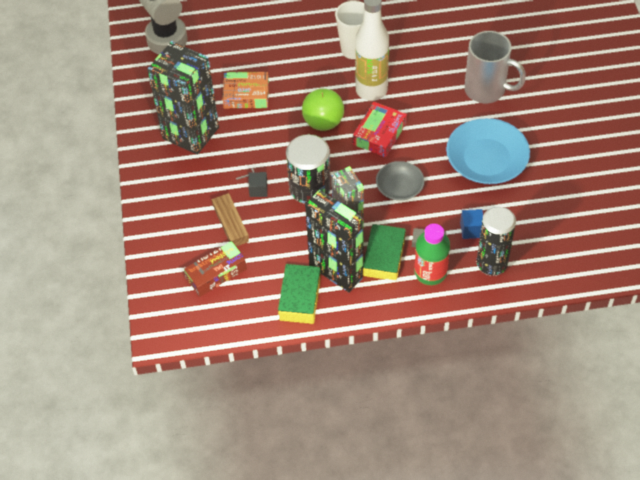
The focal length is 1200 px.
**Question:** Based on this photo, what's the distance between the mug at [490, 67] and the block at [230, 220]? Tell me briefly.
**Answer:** Estimated: 0.54m.

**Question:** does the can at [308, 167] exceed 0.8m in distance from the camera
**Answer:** Yes.

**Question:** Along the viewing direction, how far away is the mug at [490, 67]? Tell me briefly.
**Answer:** Estimated at 2.14m.

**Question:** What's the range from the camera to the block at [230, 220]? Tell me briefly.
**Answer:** 2.07m or so.

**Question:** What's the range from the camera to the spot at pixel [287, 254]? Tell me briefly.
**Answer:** I'd say 2.05m.

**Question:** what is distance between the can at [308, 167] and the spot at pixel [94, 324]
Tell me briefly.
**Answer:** roughly 0.92m

